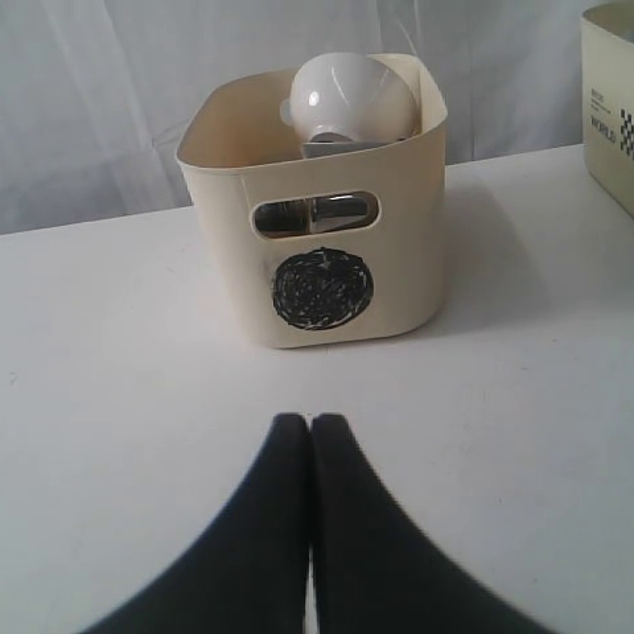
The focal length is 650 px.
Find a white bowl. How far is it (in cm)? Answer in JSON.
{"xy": [348, 98], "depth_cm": 50.6}
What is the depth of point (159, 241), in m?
0.669
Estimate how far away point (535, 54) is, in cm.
71.0
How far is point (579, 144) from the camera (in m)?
0.711
